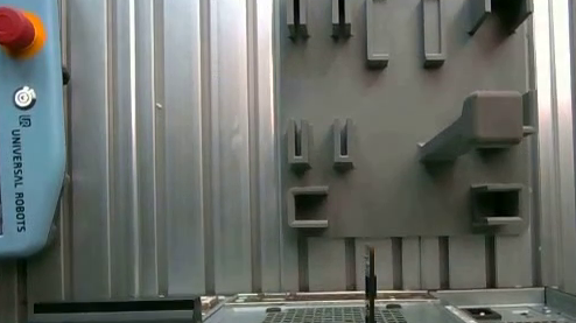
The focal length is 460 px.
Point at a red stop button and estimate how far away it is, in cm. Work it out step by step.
Pixel: (11, 28)
Opposite edges: (2, 44), (20, 10)
Size in the image = sqrt((20 - 2)^2 + (44 - 10)^2) = 38 px
Actual size: about 2.8 cm
Distance from the camera = focal length * actual size / size in the image = 460 * 2.8 / 38 = 33.9 cm
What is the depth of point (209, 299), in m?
0.347
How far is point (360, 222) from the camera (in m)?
0.385
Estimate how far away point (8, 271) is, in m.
0.384
